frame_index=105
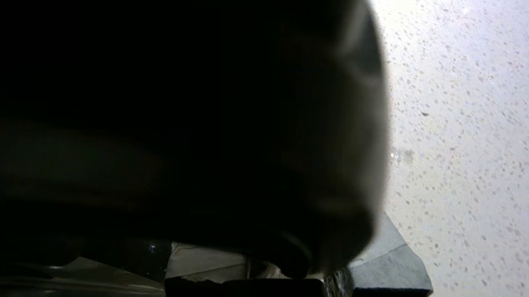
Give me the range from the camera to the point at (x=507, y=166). 23.1 cm.
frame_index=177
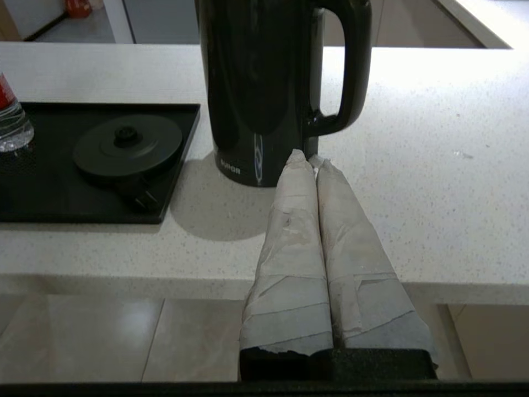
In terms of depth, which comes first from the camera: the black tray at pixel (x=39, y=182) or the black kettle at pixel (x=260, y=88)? The black kettle.
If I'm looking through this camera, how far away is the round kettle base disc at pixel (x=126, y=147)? 46.4 cm.
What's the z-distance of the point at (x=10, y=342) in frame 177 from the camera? 120.6 cm.
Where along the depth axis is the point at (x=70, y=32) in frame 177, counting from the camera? 338.1 cm.
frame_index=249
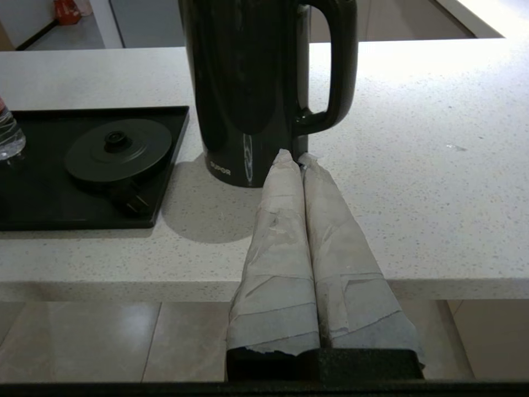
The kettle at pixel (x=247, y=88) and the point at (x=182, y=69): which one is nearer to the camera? The kettle at pixel (x=247, y=88).
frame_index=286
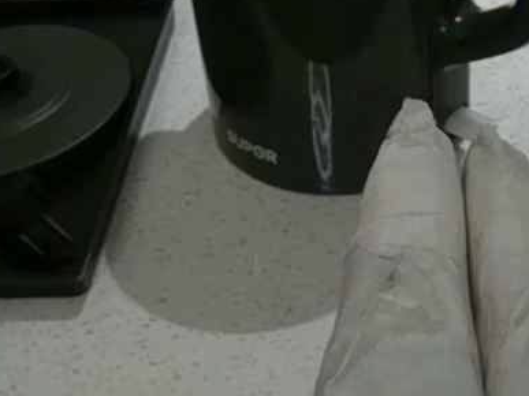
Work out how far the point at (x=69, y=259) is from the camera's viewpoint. 40.5 cm.
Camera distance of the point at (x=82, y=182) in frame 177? 44.4 cm.
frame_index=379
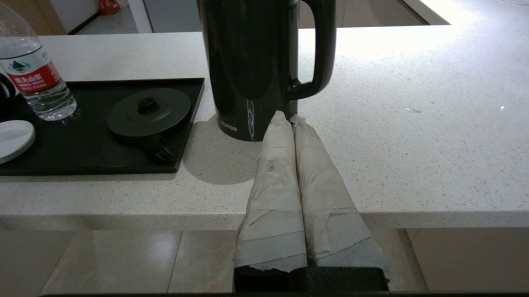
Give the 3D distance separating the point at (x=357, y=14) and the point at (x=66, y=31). 284.6 cm.
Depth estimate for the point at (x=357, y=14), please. 173.2 cm.
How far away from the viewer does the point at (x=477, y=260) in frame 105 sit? 20.3 cm.
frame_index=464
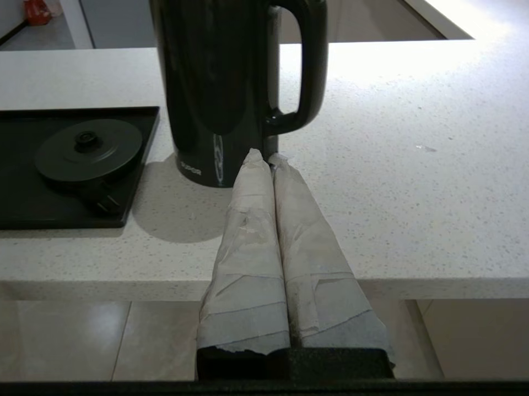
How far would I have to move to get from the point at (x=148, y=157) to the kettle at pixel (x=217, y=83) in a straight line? 17.5 cm.
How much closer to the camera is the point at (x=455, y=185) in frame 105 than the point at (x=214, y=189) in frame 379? 14.6 cm.
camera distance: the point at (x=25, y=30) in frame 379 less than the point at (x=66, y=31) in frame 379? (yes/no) Yes.
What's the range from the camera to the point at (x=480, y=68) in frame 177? 64.4 cm.
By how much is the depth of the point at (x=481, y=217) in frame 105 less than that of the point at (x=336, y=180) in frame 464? 22.5 cm.
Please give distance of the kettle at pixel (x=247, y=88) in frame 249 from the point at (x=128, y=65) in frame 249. 42.8 cm.
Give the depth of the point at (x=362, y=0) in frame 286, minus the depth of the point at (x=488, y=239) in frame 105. 15.4 cm.
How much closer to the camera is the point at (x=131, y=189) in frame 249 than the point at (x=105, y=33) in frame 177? 294.0 cm.
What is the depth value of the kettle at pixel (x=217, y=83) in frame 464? 34.0 cm.
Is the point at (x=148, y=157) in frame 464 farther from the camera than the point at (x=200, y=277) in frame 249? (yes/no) Yes.
